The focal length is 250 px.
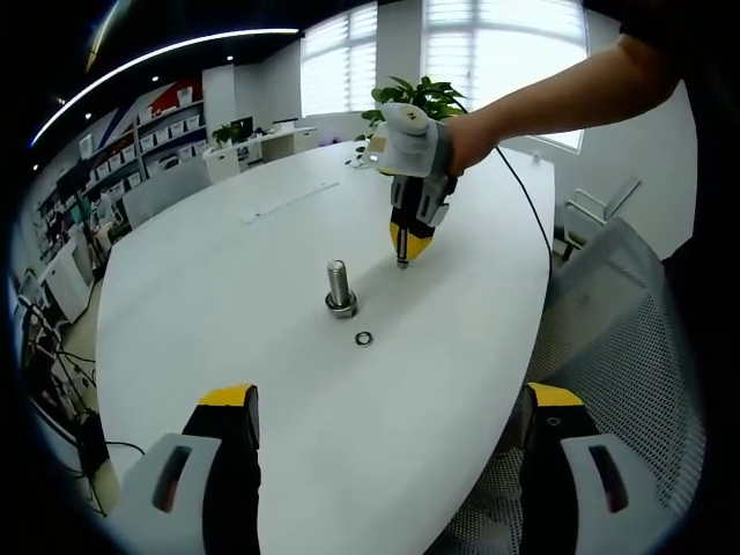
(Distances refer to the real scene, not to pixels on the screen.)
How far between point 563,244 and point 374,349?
1.62 m

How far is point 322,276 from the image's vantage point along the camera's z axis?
0.34 metres

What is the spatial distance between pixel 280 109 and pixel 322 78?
3.503 feet

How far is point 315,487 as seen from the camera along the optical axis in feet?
0.46

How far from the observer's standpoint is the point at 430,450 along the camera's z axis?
0.17 meters

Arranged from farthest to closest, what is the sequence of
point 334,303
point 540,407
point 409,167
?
point 334,303 > point 409,167 > point 540,407

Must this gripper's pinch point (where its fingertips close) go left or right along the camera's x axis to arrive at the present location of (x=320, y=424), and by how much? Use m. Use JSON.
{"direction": "left", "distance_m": 0.058}

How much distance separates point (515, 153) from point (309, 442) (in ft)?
6.42

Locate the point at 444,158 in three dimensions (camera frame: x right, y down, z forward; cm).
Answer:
(6.7, -13.6, 23.7)

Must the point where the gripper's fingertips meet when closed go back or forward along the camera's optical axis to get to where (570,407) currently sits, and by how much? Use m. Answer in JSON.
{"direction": "back", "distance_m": 0.043}

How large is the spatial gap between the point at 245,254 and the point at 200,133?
4611mm

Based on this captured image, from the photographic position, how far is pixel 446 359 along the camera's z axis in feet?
0.80

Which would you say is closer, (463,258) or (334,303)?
(334,303)

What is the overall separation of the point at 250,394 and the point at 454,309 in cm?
25.5

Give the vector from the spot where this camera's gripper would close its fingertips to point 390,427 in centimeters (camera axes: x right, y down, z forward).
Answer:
(0.3, 6.6, 7.2)

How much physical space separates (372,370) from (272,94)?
5316mm

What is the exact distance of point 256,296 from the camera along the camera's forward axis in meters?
0.31

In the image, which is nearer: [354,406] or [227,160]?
[354,406]

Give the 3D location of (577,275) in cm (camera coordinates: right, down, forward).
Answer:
(28.9, -1.2, 28.1)

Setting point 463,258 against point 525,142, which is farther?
point 525,142

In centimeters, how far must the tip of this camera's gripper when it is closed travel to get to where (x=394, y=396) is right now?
10.6

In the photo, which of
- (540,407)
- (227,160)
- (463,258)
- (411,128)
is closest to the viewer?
(540,407)

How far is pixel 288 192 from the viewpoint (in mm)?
613

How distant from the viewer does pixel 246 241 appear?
421 millimetres

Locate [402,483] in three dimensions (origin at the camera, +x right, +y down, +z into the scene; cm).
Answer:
(1.6, 15.9, 14.7)

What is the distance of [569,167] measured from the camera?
1794 mm

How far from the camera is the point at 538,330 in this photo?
28.1 centimetres
